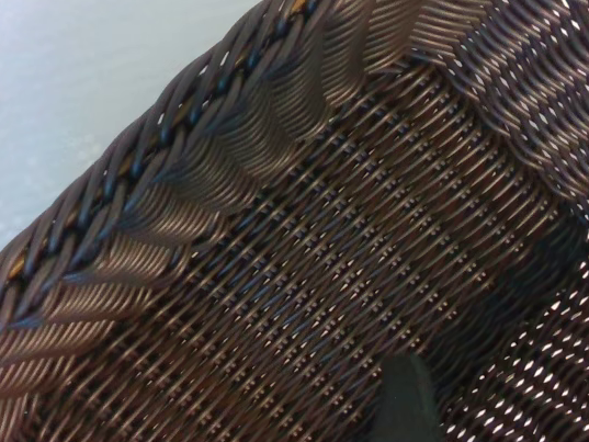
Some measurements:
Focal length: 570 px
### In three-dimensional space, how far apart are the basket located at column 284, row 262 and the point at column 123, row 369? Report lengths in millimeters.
91 millimeters

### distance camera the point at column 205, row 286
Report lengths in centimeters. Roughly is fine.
28 centimeters

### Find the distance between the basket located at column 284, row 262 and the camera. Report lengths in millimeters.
278 millimeters

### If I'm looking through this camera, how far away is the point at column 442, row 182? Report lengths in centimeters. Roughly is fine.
28 centimeters

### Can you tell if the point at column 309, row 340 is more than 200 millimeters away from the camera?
yep

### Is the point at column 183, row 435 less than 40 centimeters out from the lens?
yep

